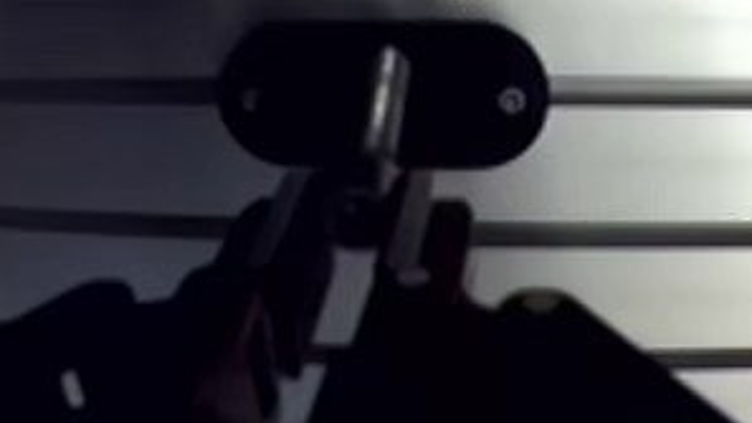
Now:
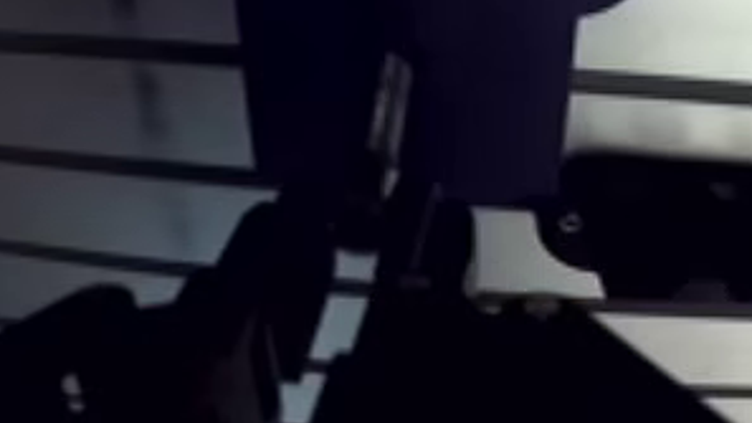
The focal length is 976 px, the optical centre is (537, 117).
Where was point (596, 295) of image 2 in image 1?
hidden
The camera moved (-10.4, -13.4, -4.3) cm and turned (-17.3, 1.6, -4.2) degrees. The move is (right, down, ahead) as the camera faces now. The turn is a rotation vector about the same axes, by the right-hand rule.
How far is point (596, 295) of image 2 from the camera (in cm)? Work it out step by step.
In image 1: hidden, so can't triangulate
Estimated depth: about 35.3 cm
